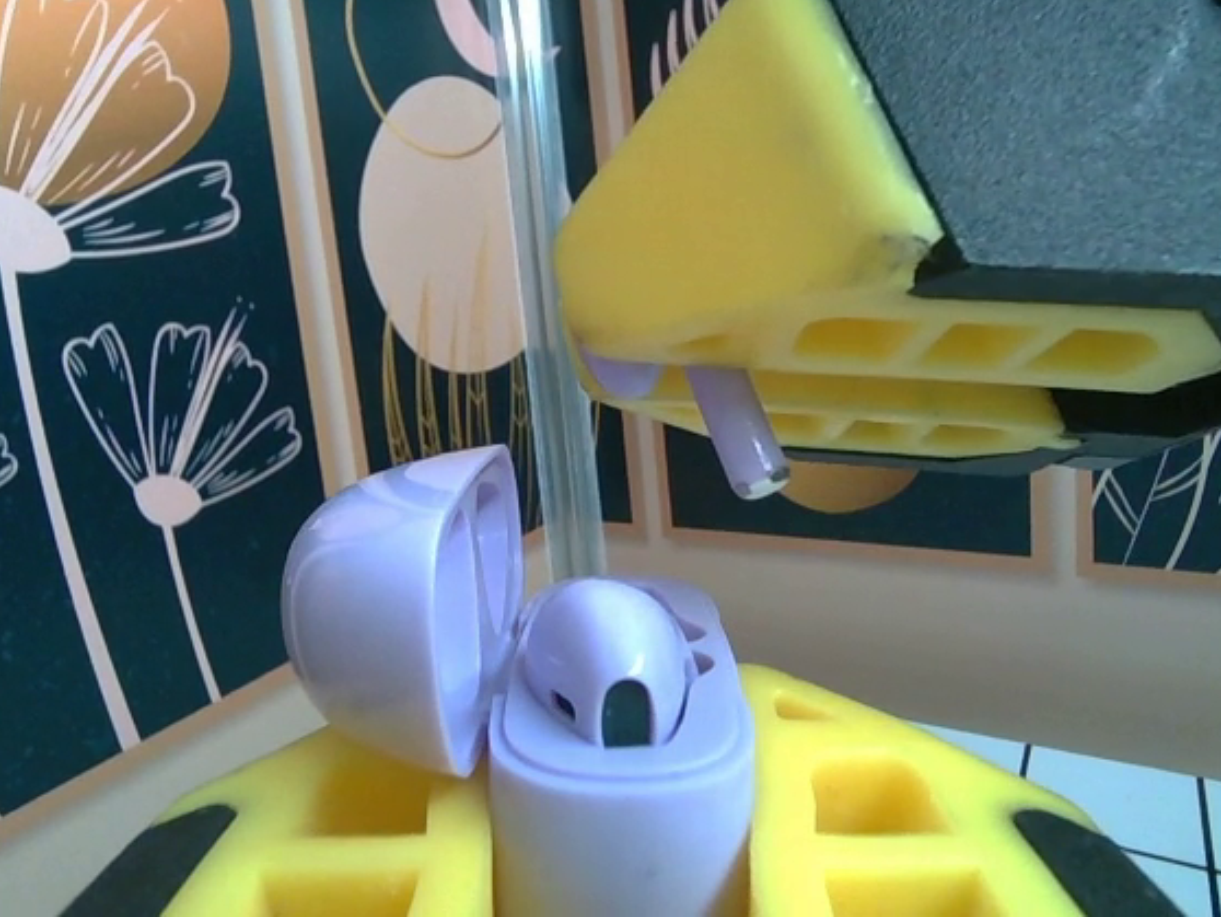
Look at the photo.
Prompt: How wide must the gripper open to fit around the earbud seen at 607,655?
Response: 0.5 inches

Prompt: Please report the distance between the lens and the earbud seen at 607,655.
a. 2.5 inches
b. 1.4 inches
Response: a

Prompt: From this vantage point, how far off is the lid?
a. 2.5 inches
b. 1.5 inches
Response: a

